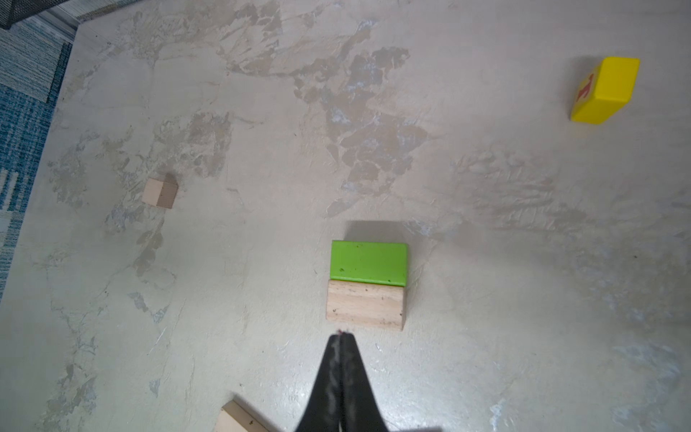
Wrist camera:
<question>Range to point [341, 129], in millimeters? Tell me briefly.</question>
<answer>The camera sees point [341, 129] at a depth of 250 millimeters.</answer>
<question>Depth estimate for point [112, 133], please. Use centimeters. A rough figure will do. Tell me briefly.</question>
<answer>Along the camera's viewing axis, point [112, 133] is 38 centimeters out.</answer>
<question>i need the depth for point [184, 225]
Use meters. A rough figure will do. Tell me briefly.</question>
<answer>In this image, the depth of point [184, 225] is roughly 0.30 meters.</answer>
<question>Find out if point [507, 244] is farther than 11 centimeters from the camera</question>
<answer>Yes.</answer>
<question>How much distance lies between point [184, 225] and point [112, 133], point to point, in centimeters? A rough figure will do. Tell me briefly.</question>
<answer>Point [112, 133] lies at a distance from point [184, 225] of about 23 centimeters.</answer>
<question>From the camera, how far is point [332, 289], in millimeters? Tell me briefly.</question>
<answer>Point [332, 289] has a depth from the camera of 195 millimeters.</answer>
